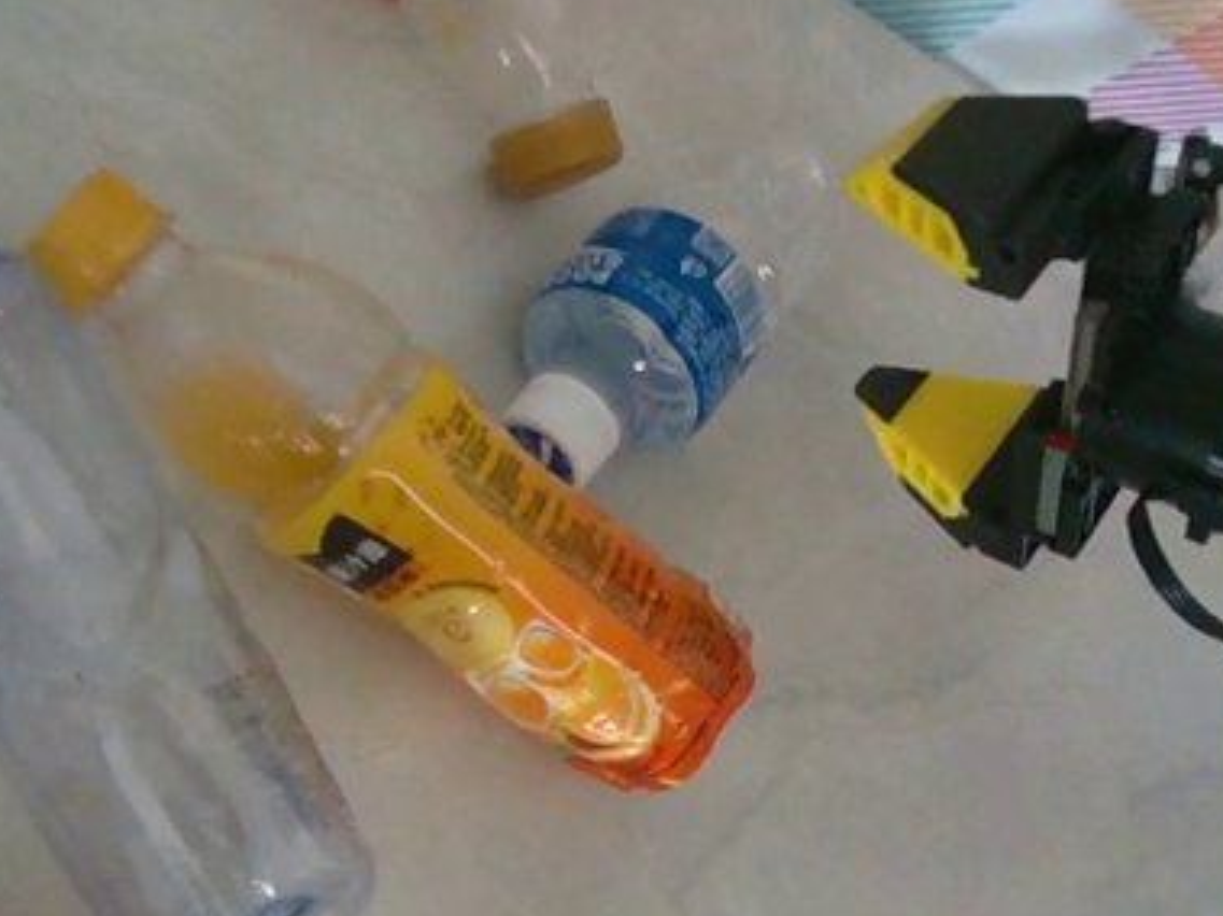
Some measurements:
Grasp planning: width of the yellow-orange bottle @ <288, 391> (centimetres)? 5.5 cm
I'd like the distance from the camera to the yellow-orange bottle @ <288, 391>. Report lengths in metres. 0.290 m
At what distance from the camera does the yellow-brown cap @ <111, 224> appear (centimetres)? 27.4 cm
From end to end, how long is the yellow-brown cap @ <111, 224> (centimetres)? 2.8 cm
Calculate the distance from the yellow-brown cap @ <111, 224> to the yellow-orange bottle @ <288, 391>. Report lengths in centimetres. 5.1 cm
